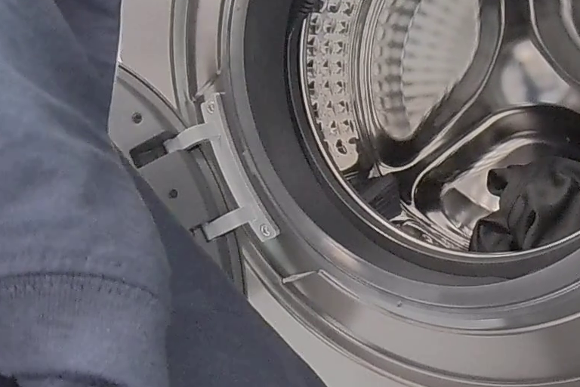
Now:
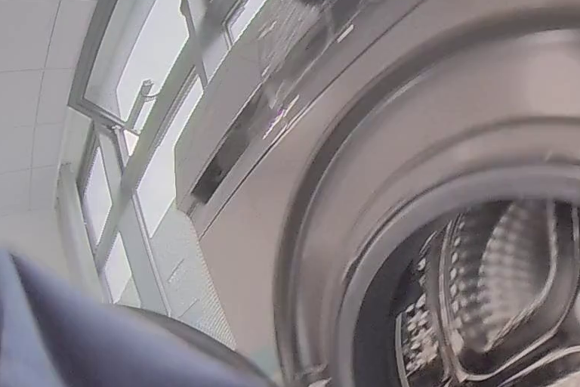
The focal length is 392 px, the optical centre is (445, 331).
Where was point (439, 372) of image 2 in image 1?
[358, 161]
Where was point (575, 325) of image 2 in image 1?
[500, 99]
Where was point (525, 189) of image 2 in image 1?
out of view
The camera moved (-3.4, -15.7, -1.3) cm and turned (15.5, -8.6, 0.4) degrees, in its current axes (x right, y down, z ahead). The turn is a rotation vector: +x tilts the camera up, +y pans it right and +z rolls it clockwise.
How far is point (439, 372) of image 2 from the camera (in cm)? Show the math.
In image 1: (358, 161)
Lens distortion: too large to triangulate
Estimated depth ~ 61.6 cm
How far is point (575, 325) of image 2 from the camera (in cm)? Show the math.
In image 1: (500, 99)
Lens distortion: too large to triangulate
Estimated depth ~ 48.9 cm
